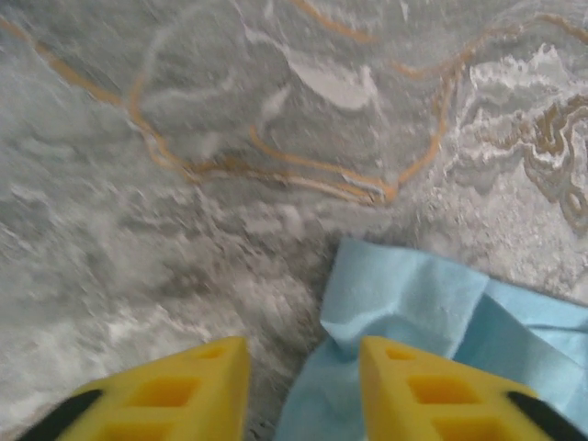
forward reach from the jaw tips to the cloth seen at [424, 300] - 0.6 inches
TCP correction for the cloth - 1.4 inches to the right / 0.2 inches up
